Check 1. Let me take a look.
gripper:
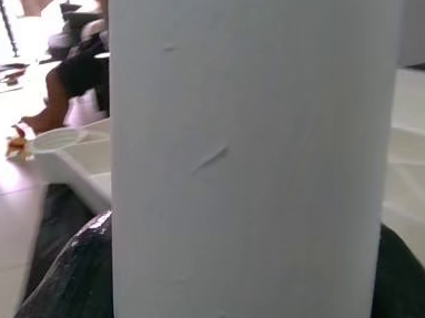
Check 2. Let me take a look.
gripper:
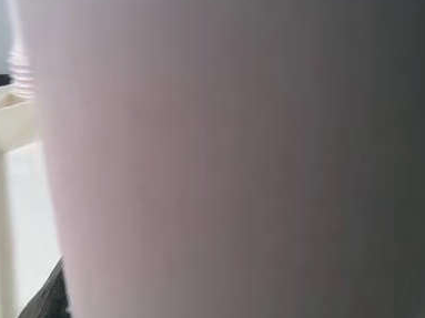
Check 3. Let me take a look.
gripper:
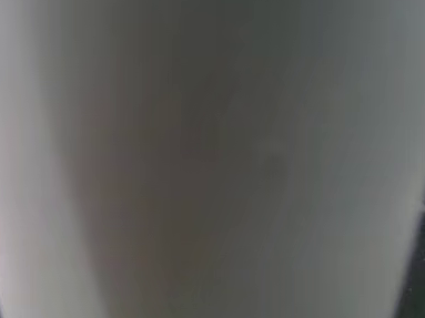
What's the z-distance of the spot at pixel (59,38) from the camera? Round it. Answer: 5 cm
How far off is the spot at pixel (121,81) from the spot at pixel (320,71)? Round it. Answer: 2 cm
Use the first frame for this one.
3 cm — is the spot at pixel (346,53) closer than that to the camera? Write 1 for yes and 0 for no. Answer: 0
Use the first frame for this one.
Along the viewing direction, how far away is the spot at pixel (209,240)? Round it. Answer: 5 cm
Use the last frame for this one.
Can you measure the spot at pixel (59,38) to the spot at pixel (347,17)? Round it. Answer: 3 cm
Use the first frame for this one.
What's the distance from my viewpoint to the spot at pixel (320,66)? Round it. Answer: 6 cm
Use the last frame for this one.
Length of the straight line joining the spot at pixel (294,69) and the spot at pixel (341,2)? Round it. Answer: 1 cm
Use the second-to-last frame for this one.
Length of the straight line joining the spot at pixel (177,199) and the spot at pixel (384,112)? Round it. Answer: 3 cm
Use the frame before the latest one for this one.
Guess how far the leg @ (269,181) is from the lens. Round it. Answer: 6 cm
